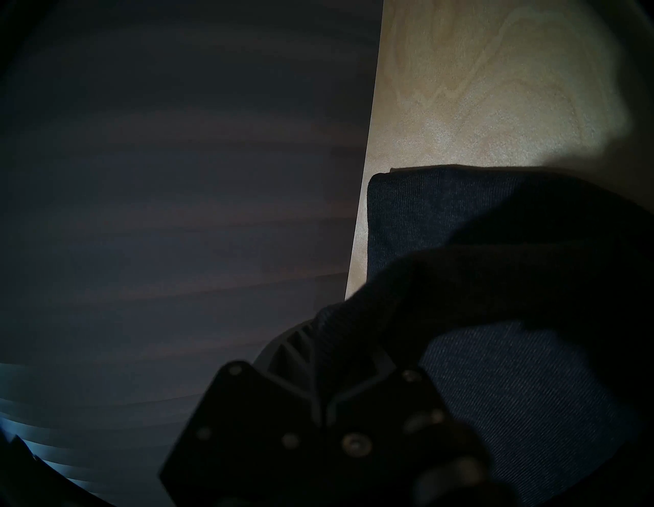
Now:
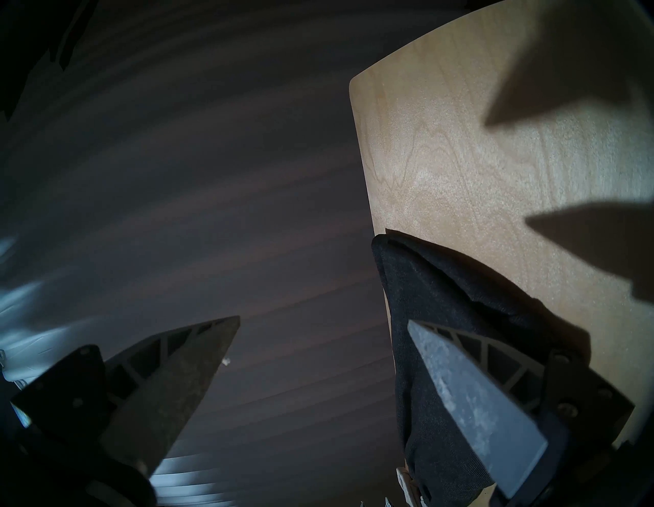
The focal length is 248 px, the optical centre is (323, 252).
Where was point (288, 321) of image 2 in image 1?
[190, 313]
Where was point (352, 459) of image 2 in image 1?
hidden
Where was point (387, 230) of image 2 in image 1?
[397, 169]
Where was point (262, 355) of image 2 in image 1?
[149, 351]
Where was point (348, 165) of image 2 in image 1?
[308, 144]
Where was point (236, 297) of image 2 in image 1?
[129, 269]
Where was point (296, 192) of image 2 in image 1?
[241, 154]
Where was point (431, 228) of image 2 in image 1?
[512, 143]
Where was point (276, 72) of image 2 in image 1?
[261, 14]
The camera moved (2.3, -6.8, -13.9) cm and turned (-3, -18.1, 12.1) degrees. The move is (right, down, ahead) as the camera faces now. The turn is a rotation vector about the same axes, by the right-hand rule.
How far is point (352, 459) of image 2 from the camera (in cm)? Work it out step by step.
Match in image 1: hidden, so can't triangulate
Depth ≈ 156.5 cm
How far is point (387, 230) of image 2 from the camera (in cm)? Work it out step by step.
Match in image 1: (397, 169)
Lens distortion: small
With the camera's turn undone = (397, 169) rotated by (3, 18.1, -12.1) degrees = (471, 115)
Shift in y = 115 - 230 = -115 px
Pixels from centre = 115 - 252 = -137 px
Depth = (focal length · move down - pixels from centre · move ahead) / shift = (248 · (-6.8) - (-137) · (-13.9)) / (-115) = (-1686.4 - 1904.3) / (-115) = -3590.7 / (-115) = 31.2 cm
